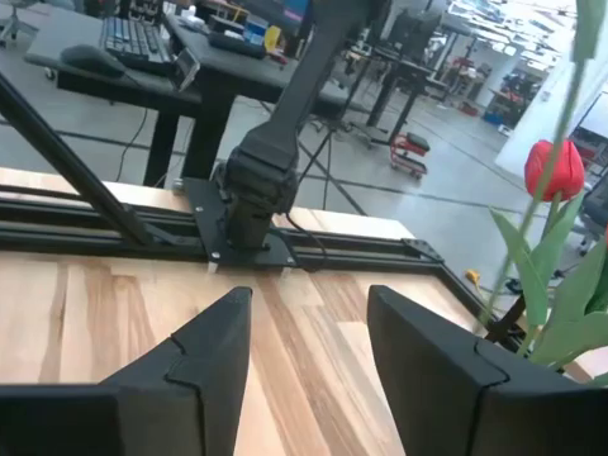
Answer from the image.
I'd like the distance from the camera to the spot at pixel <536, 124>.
206.5 in
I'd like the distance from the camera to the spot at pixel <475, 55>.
192.0 in
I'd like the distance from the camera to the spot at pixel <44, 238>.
16.6 in
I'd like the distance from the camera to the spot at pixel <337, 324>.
20.4 in
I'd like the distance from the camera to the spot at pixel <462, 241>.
130.6 in
